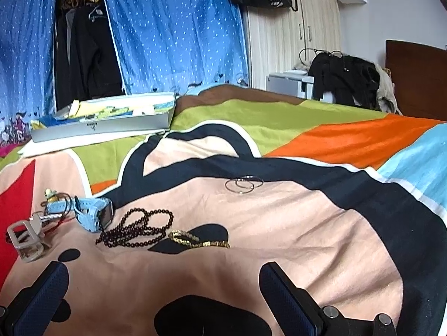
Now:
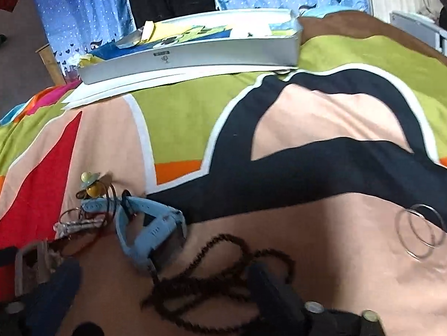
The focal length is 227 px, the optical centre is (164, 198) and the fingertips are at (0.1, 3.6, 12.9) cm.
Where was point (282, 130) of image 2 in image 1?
[159, 159]
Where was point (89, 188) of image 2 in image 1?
[50, 198]
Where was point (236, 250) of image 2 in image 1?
[141, 214]
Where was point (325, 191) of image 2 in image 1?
[183, 180]
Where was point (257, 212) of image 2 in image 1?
[149, 195]
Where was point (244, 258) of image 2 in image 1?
[145, 215]
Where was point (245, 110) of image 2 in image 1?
[139, 153]
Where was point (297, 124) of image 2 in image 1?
[166, 156]
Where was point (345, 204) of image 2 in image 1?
[193, 182]
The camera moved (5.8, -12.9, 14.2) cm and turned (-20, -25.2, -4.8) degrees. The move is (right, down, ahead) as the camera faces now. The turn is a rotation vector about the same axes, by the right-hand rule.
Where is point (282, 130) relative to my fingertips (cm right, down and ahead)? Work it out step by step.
Same point in image 1: (159, 159)
Lens distortion: too large to triangulate
Depth ~ 17.4 cm
Right of the camera ~ 10.4 cm
Down from the camera ~ -6.0 cm
From the fingertips = (right, down, depth) - fingertips = (10.4, -6.0, 17.4) - (0.1, 3.6, 12.9) = (10.3, -9.6, 4.5) cm
If I closed now, would that point be between the fingertips? no
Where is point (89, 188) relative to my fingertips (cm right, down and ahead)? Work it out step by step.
Same point in image 1: (50, 198)
Lens distortion: significant, but it mostly cancels in the depth
Corrected for the turn = (50, 198) rotated by (20, 25.2, 4.8) degrees = (159, 114)
Disparity in y = 114 - 188 = -74 px
Pixels from centre = 114 - 198 = -84 px
Depth = (focal length * move down - pixels from centre * move ahead) / disparity = (227 * (-12.9) - (-84) * 14.2) / (-74) = (-2928.3 - (-1192.8)) / (-74) = -1735.5 / (-74) = 23.5 cm
Right of the camera ~ -8.1 cm
Down from the camera ~ -1.0 cm
From the fingertips = (right, down, depth) - fingertips = (-8.1, -1.0, 23.5) - (0.1, 3.6, 12.9) = (-8.2, -4.6, 10.6) cm
If I closed now, would that point be between the fingertips? no
